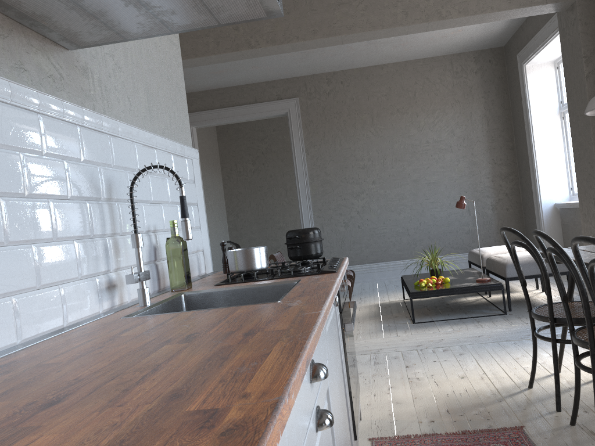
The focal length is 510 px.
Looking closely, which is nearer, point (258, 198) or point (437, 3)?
point (437, 3)

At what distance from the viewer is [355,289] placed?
7382 millimetres

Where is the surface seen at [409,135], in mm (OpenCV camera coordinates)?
(1365, -1341, 7840)

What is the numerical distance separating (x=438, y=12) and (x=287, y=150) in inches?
231

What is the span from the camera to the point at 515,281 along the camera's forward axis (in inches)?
252

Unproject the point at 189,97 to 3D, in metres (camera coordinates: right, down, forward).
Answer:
(-2.06, -1.99, 8.15)

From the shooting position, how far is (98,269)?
1622mm

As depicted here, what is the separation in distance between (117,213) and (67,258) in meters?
0.35

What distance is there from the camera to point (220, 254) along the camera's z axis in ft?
32.2

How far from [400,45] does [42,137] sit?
635 cm

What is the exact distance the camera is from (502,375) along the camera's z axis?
3.11m

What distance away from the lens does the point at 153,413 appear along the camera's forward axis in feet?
2.12

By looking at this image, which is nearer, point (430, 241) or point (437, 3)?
point (437, 3)

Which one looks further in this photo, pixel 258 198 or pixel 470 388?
pixel 258 198

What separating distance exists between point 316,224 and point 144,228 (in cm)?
604

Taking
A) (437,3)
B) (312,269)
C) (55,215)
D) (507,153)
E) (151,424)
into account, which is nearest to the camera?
(151,424)

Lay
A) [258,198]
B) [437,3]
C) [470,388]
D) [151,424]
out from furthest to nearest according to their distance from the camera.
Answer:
[258,198]
[437,3]
[470,388]
[151,424]

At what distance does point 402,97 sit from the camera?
25.7 ft

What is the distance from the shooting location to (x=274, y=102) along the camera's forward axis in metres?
8.00

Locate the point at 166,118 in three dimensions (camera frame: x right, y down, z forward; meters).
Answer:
(-0.74, -0.50, 2.47)

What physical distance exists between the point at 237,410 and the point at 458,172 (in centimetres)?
756

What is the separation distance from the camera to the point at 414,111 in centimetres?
782

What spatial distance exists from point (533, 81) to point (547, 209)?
5.59 ft
